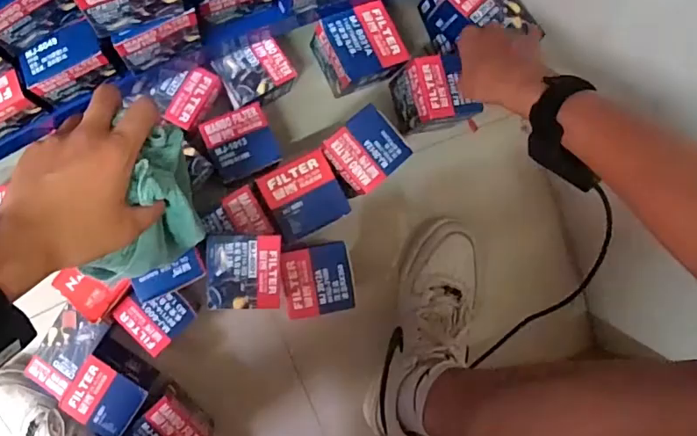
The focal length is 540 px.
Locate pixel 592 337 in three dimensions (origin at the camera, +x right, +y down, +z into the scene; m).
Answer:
(0.363, 0.162, 0.721)

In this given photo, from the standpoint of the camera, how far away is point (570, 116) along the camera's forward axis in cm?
37.5

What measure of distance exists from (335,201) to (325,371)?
226 millimetres

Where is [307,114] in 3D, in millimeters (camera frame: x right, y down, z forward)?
(-49, -129, 667)

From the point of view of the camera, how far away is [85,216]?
1.019 ft

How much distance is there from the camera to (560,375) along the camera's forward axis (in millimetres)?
347

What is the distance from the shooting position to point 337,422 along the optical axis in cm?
66.0

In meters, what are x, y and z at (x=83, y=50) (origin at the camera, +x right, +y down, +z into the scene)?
(-0.234, -0.160, 0.434)

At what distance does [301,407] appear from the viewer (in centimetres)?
65.4

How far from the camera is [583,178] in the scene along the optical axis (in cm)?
41.4

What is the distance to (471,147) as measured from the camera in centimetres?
77.7

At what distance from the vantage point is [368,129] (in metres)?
0.568

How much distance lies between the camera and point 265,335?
0.646 m
